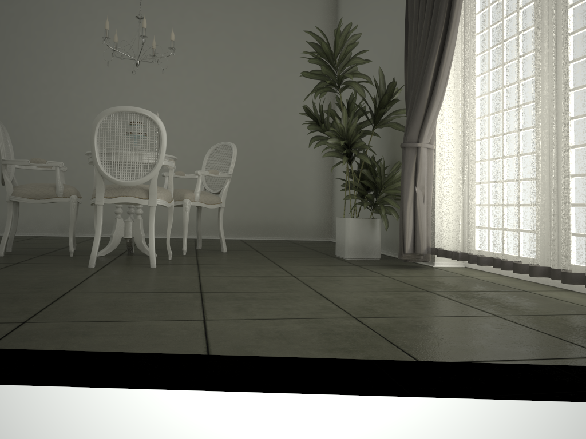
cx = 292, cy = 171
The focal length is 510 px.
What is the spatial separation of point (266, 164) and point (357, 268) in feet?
11.0

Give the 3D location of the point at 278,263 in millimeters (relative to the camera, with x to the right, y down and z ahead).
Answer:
(-107, 701, 3845)

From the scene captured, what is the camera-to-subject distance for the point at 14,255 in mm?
3873

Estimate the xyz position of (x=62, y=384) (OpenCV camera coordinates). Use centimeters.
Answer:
(-66, 61, 144)

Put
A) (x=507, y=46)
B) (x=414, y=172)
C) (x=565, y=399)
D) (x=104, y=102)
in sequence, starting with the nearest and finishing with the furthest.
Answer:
(x=565, y=399) < (x=507, y=46) < (x=414, y=172) < (x=104, y=102)

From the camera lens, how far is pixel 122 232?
4137 millimetres

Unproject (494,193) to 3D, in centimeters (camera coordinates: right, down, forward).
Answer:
(123, 13, 309)

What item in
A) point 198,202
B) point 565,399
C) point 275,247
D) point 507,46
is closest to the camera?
point 565,399

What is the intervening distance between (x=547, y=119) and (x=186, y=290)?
6.88 feet

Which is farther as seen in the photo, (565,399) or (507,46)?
(507,46)

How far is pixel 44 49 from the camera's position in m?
6.34

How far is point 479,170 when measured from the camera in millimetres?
3229

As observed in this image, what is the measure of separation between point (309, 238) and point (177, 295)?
15.0 ft

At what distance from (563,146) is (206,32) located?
5.24 meters

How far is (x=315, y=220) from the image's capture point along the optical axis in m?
6.88

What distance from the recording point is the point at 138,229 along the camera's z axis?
4.15 metres

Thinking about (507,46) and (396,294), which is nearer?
(396,294)

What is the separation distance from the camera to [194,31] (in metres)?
6.73

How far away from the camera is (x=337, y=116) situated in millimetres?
4784

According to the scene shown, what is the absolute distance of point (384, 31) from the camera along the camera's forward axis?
5.28 metres

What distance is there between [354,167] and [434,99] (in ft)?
8.22

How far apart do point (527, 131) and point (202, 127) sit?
4591 millimetres

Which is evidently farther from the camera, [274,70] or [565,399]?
[274,70]
